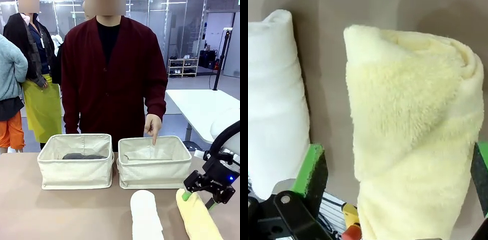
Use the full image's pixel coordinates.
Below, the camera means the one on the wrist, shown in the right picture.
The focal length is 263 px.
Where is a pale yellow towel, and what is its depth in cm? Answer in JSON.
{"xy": [414, 123], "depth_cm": 12.2}
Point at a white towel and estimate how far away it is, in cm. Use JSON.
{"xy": [262, 93], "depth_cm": 20.2}
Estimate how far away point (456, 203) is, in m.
0.156
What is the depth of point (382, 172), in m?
0.140
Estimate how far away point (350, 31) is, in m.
0.128
